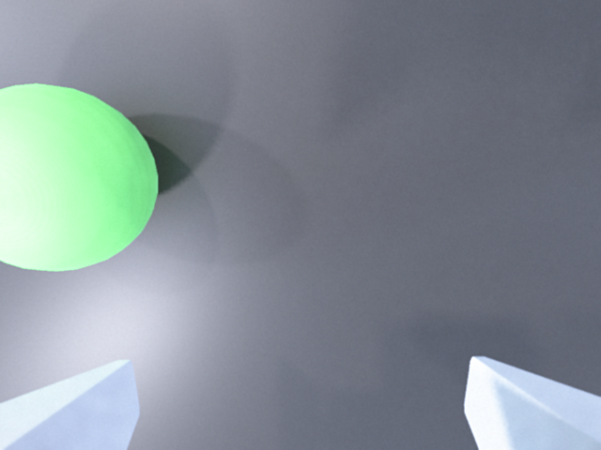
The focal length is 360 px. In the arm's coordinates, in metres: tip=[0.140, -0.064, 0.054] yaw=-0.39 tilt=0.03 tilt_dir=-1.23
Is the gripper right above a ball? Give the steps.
Ball: pixel (69, 178)
Going straight down, the gripper lands at: (296, 259)
Offset right in the picture: about -0.068 m
Offset up in the picture: about 0.053 m
Picture right, in the arm's axes = (cos(yaw), sin(yaw)) = (cos(-0.39), sin(-0.39)) = (0.925, -0.380)
Picture up, in the arm's axes = (-sin(yaw), cos(yaw)) = (0.380, 0.925)
Move = offset right * picture right + offset up * picture up = -0.068 * (0.925, -0.380) + 0.053 * (0.380, 0.925) = (-0.043, 0.075) m
New position = tip + move = (0.140, -0.064) + (-0.043, 0.075) = (0.097, 0.011) m
Distance to move = sqrt((-0.043)^2 + 0.075^2) = 0.086 m
Lined up (within 0.02 m)? 0.086 >= 0.02, so no
